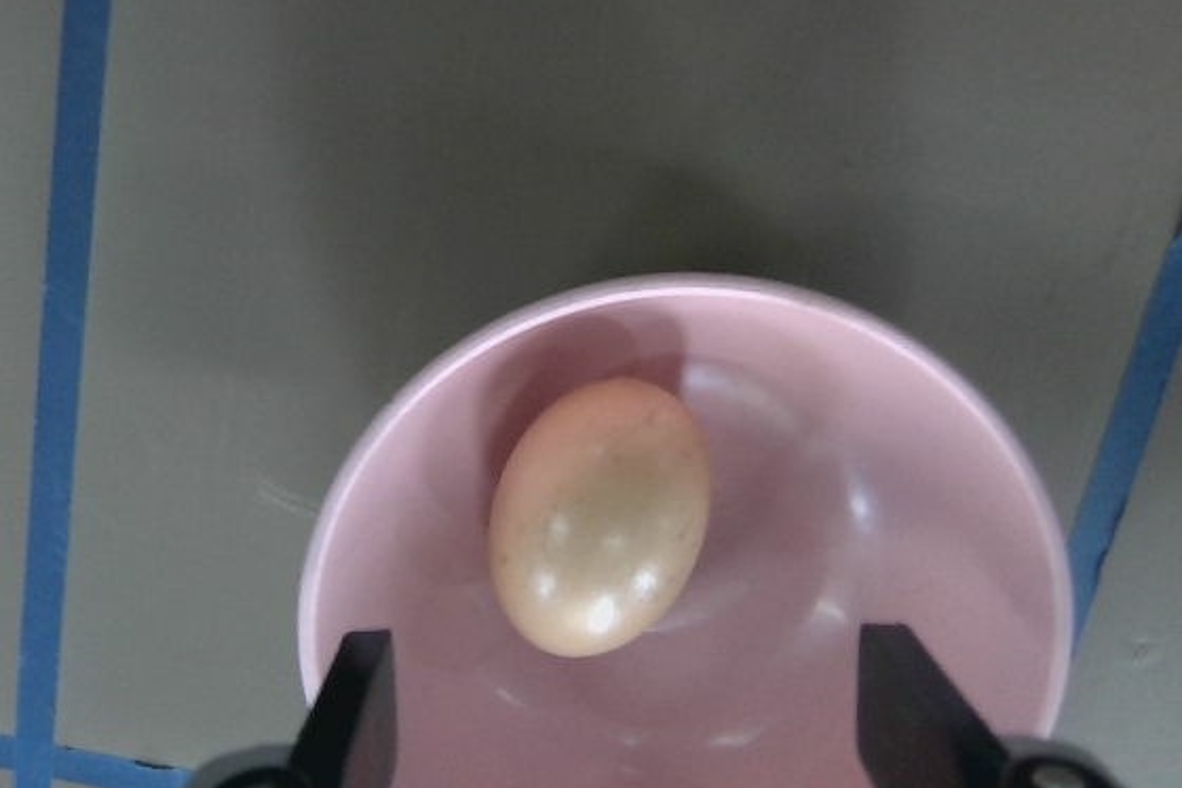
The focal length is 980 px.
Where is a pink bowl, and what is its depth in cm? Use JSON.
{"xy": [921, 486], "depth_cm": 18.9}
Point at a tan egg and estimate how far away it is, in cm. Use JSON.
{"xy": [600, 518], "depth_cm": 18.9}
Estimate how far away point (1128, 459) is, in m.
0.217
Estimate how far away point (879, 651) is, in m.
0.141
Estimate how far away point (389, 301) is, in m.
0.213
